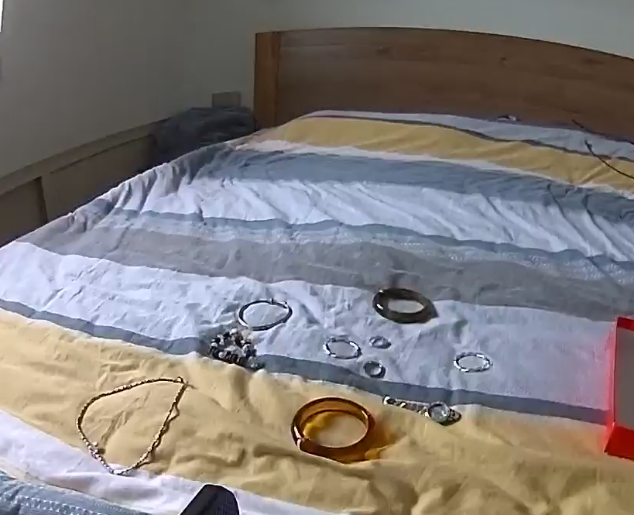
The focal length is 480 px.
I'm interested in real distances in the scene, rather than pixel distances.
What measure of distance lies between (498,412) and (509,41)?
1.788 metres

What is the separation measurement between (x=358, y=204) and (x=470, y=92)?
1135mm

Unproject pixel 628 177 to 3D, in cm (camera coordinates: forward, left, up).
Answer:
(134.5, -101.1, 31.5)

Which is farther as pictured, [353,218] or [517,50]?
[517,50]

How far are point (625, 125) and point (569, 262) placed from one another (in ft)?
4.489

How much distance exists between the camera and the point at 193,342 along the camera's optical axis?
0.554 m

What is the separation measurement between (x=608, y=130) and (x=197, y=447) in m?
1.959

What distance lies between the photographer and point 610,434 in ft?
1.107

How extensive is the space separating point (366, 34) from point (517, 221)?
1.356 meters

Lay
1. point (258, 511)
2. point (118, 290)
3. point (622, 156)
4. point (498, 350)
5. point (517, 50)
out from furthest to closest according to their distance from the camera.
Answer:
1. point (517, 50)
2. point (622, 156)
3. point (118, 290)
4. point (498, 350)
5. point (258, 511)

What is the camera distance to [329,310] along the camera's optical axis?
0.610 meters

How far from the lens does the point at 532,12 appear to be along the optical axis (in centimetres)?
168.6

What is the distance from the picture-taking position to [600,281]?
660 mm

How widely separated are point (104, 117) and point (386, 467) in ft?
6.497

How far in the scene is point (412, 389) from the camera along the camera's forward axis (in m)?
0.461

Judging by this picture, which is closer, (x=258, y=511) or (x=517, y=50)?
(x=258, y=511)

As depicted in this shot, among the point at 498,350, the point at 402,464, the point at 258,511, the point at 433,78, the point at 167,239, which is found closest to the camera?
the point at 258,511

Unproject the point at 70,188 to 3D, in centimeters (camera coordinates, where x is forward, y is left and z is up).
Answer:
(176.7, 102.2, 32.0)

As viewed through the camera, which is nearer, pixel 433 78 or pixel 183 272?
pixel 183 272

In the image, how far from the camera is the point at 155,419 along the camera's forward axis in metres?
0.433

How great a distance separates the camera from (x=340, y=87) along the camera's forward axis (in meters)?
2.042

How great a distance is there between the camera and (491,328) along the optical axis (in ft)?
1.810

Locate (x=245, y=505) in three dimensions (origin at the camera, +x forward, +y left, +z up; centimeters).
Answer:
(33.1, 6.4, -18.4)
